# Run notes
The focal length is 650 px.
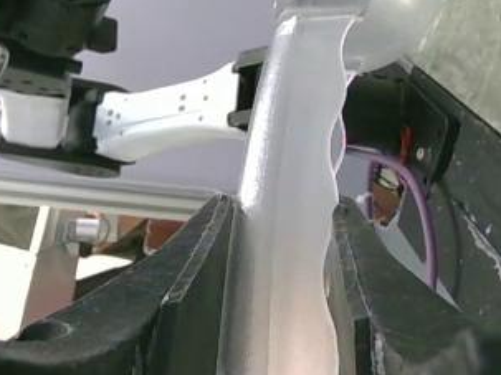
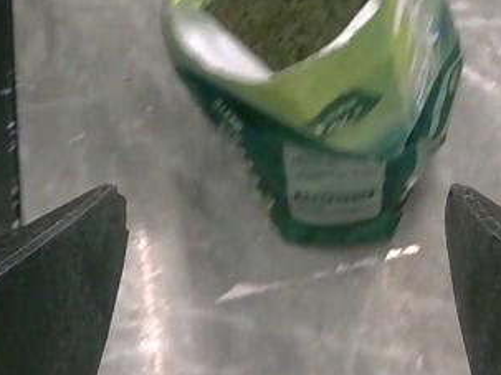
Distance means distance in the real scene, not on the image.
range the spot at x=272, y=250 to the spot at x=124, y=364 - 96 mm
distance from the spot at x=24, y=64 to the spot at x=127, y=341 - 192 mm
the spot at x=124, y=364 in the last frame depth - 352 mm
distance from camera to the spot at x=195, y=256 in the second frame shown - 368 mm
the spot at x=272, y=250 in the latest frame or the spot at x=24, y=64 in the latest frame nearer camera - the spot at x=272, y=250 in the latest frame
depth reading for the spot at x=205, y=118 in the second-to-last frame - 561 mm
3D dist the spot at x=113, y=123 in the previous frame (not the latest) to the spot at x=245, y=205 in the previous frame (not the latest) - 527 mm
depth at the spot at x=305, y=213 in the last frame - 323 mm
